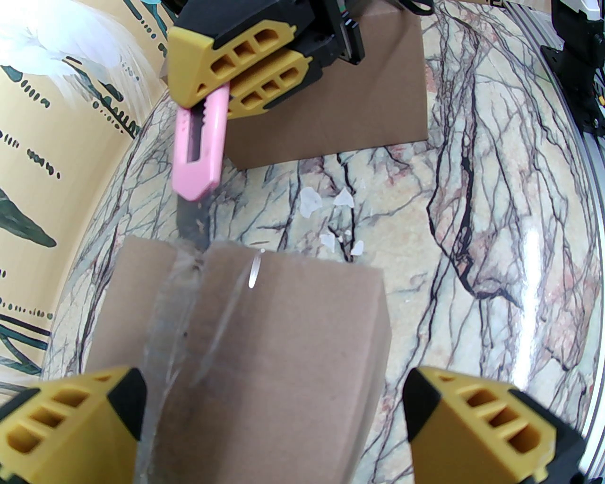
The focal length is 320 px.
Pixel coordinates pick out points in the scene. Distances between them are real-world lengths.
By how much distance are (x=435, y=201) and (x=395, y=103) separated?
10.0 centimetres

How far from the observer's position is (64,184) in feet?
1.441

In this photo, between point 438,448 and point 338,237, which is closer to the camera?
point 438,448

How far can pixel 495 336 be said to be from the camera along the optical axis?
0.197 metres

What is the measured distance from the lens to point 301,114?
289 millimetres

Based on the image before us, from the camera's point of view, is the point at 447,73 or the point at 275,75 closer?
the point at 275,75

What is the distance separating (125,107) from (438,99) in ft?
1.774

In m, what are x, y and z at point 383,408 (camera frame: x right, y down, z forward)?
(0.087, 0.140, 0.210)

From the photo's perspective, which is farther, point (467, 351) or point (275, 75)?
point (467, 351)

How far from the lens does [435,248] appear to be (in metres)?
0.252

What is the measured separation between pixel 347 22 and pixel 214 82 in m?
0.081

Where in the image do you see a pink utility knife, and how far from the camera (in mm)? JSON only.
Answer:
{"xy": [199, 151], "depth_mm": 138}

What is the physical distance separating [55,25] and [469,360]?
2.361 feet

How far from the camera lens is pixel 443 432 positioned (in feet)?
0.202

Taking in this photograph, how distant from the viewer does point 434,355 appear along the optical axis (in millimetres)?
214

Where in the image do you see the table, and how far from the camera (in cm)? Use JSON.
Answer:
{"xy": [472, 212], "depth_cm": 25.0}

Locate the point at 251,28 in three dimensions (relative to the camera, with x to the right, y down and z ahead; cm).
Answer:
(-1.0, -8.5, 11.1)

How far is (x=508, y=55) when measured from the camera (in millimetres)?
306

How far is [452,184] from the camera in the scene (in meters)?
0.270
